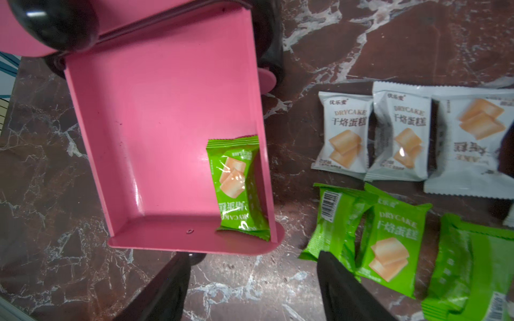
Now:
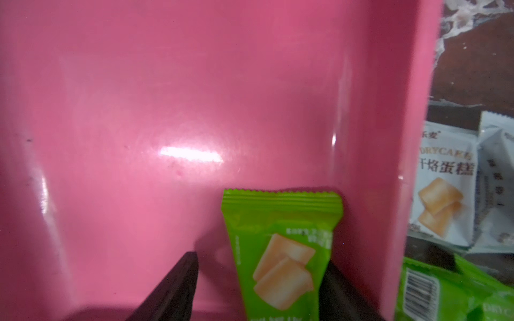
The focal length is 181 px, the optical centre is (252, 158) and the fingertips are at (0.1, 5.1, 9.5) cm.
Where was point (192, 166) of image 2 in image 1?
[193, 131]
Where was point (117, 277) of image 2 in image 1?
[159, 196]
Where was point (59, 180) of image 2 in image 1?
[133, 142]
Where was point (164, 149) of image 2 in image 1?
[179, 123]
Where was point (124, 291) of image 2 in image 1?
[162, 204]
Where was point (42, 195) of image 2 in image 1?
[126, 150]
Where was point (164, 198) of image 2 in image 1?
[181, 149]
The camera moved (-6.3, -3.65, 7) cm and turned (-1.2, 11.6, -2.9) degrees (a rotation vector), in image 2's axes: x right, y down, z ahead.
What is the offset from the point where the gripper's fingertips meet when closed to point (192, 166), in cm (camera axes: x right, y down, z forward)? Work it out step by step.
In image 1: (193, 131)
Lens distortion: small, but non-square pixels can throw off triangulation
Depth ≈ 8.6 cm
Right of the camera = (x − centre x) × depth ÷ focal length = (192 − 252) × 8.6 ÷ 181 = -2.9 cm
Down from the camera = (y − centre y) × depth ÷ focal length = (166 − 158) × 8.6 ÷ 181 = 0.4 cm
Offset = (right, down, depth) − fingertips = (-2.9, 0.4, 8.6) − (0.1, 5.1, 9.5) = (-3.0, -4.7, -0.9) cm
Between the fingers? no
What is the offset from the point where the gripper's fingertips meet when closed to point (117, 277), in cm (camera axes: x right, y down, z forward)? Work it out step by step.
In image 1: (159, 196)
Lens distortion: small
Corrected for the turn = (159, 196) rotated by (1.2, -11.6, 2.9) degrees = (105, 191)
Parallax in y = 191 − 277 = -86 px
Pixels from centre = 191 − 158 = 33 px
Depth = (focal length × move down − pixels from centre × move ahead) ÷ parallax = (181 × (-3.65) − 33 × 7) ÷ (-86) = (-660.65 − 231) ÷ (-86) = -891.65 ÷ (-86) = 10.4 cm
Right of the camera ≈ -7.8 cm
Down from the camera ≈ 6.4 cm
Offset = (right, down, depth) − fingertips = (-7.8, 6.4, 10.4) − (0.1, 5.1, 9.5) = (-7.9, 1.3, 0.9) cm
Between the fingers? no
